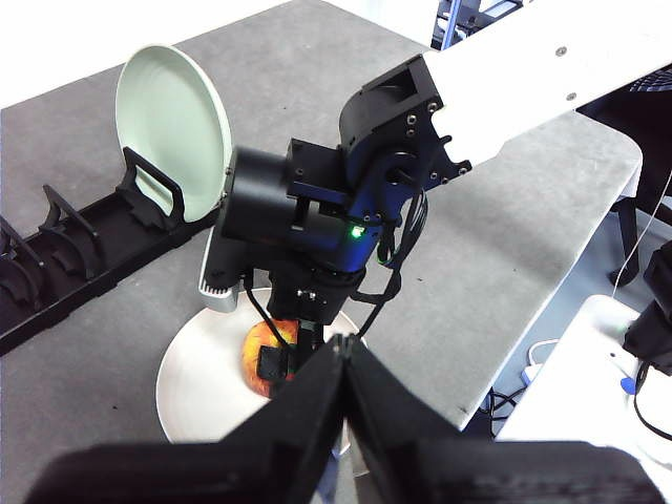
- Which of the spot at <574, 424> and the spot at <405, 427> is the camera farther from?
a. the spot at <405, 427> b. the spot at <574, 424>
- b.
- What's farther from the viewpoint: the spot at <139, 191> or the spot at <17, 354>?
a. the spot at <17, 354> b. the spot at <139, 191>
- b.
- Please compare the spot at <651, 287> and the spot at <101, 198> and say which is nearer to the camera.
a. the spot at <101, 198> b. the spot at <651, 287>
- b.
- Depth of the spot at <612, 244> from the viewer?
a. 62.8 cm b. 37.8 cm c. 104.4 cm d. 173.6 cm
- d.
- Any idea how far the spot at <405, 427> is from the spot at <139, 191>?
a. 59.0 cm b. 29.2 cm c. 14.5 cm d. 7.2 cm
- a.
